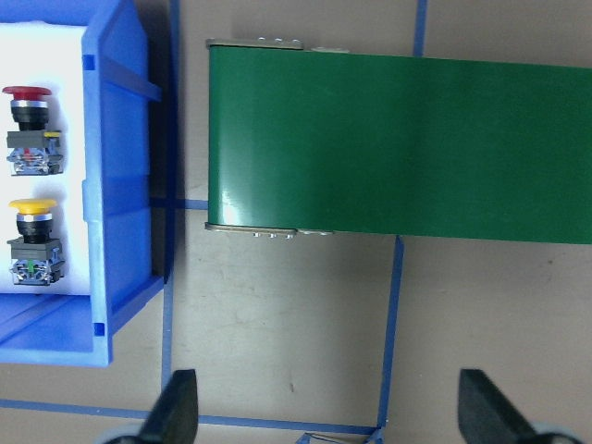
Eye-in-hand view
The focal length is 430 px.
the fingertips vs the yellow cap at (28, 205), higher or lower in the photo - lower
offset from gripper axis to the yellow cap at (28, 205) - left by 261 mm, up by 49 mm
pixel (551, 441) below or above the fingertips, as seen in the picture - below
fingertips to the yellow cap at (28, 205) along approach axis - 239 mm
